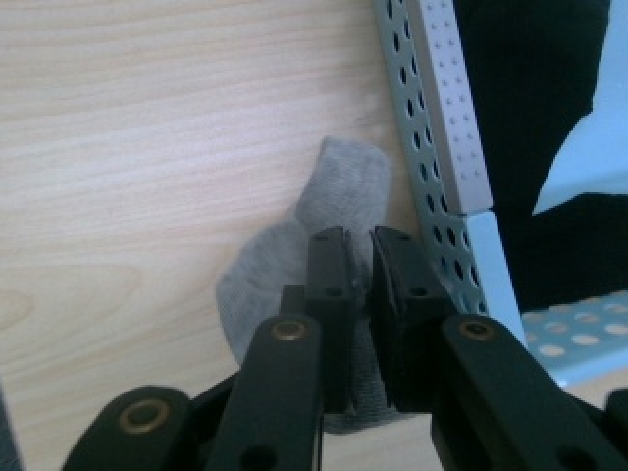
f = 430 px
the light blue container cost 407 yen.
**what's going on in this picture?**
a black gripper is over a piece of grey fabric on a pale wooden surface, next to a light blue basket with holes in its sides.

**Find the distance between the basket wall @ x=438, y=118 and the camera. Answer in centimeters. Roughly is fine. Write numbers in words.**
Fourteen centimetres

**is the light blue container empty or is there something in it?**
there's some black fabric in it.

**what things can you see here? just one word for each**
gripper, cloth, basket, table

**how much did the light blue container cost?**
407 yen

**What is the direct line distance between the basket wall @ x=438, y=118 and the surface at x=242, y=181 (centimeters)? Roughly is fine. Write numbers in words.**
Ten centimetres

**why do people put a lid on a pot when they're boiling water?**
it keeps the heat in so the water boils faster.

